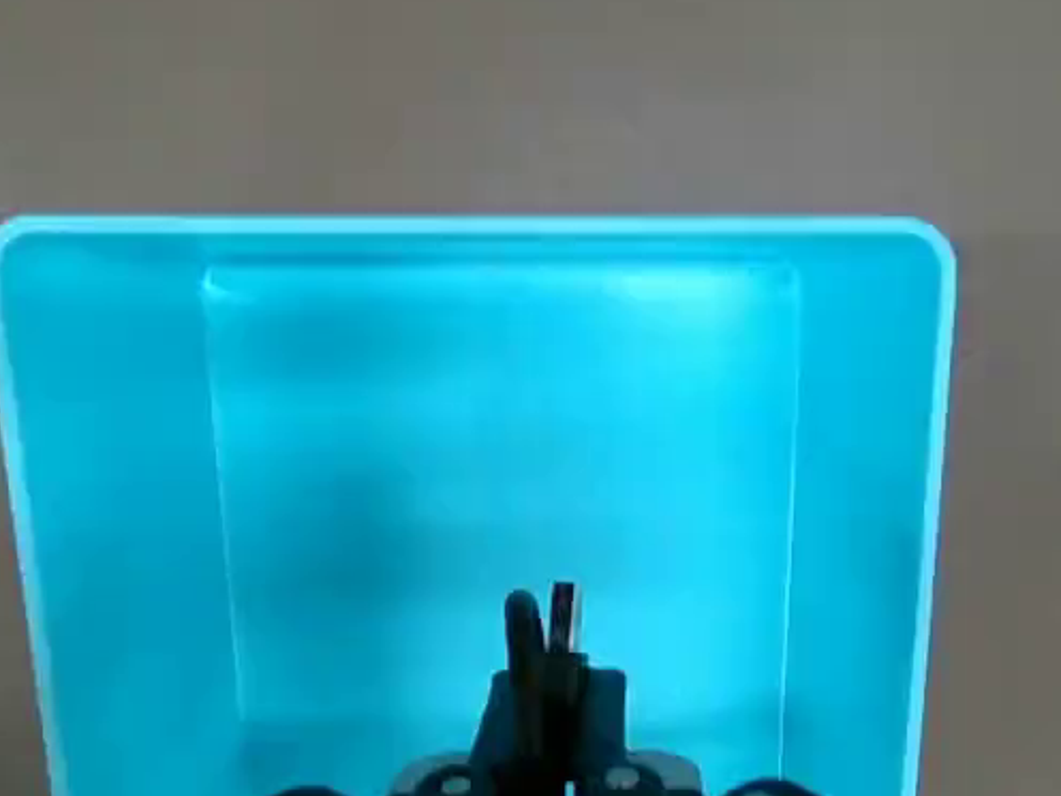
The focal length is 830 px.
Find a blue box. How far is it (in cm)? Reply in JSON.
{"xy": [300, 439], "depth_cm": 30.6}
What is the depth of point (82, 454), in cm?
23.0
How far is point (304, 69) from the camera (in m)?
0.281
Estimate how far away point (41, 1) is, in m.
0.272
